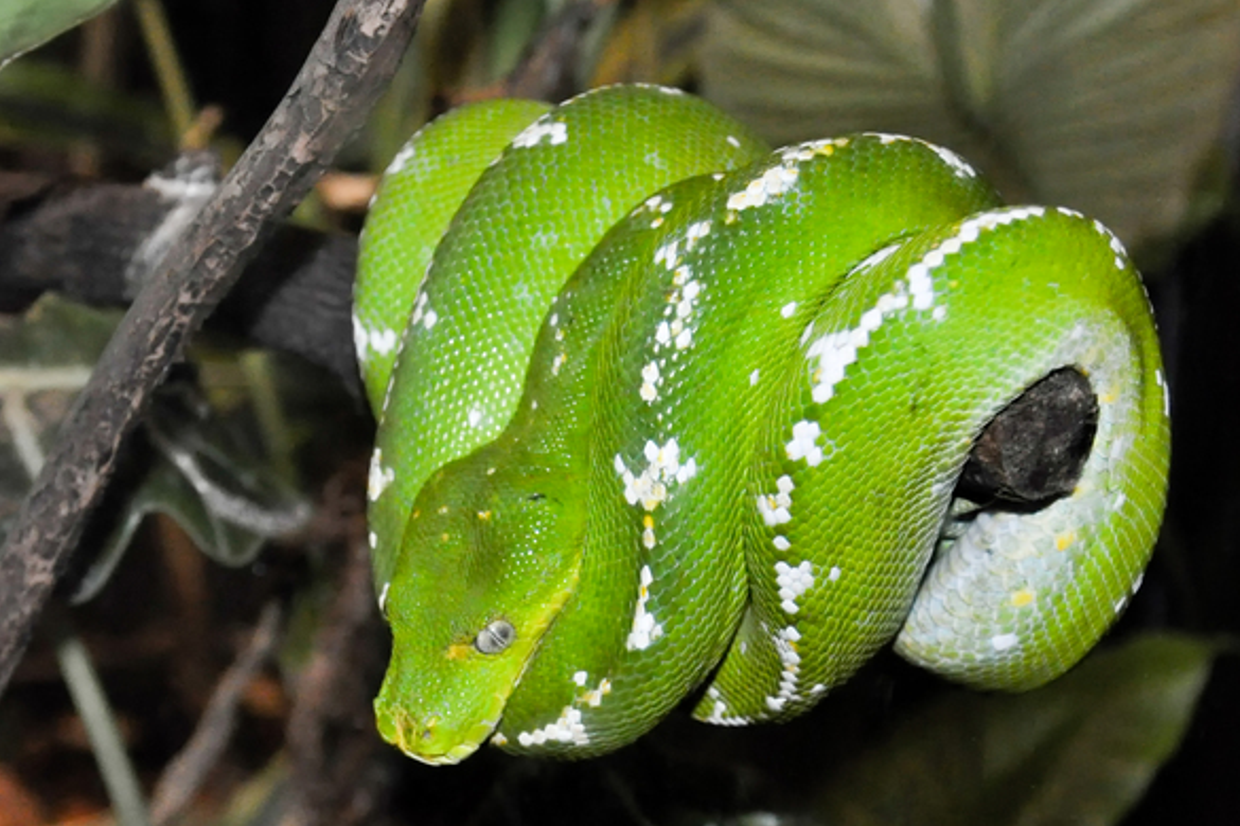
| viewer distance to pixel 1111,66 | 447 mm |
| front-most of pixel 963,310, the leaf at 1029,752 | pixel 963,310 |
| the dark branch at 81,253 camera depth | 433 mm |
| pixel 395,784 minus pixel 692,142 depth | 161 mm |
| the dark branch at 81,253 distance from the leaf at 1029,752 | 306 mm |
| pixel 963,310 distance from pixel 692,142 | 87 mm |
